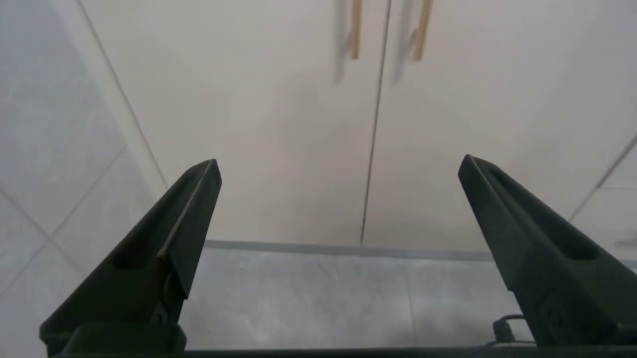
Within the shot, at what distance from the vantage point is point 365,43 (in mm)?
387

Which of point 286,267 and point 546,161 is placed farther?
point 286,267

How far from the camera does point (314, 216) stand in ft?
1.992

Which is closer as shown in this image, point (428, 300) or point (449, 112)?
point (449, 112)

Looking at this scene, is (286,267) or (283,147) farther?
(286,267)

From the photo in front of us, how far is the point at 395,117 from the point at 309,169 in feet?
0.525

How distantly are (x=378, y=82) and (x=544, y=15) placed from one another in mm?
189

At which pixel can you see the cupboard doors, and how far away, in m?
(249,99), 0.452 m

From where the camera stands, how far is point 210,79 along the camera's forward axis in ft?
1.433

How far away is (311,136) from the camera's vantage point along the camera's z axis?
0.485 meters

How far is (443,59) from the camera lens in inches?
15.42

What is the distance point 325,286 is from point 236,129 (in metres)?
0.407

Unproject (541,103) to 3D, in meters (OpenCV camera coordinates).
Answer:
(0.293, -0.103, 0.422)

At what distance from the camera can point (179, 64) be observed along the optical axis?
428 millimetres

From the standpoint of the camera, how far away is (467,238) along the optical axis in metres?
0.619

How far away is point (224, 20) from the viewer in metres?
0.383

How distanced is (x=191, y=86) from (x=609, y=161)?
24.25 inches

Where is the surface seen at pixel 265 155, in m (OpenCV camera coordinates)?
(-0.083, -0.043, 0.518)
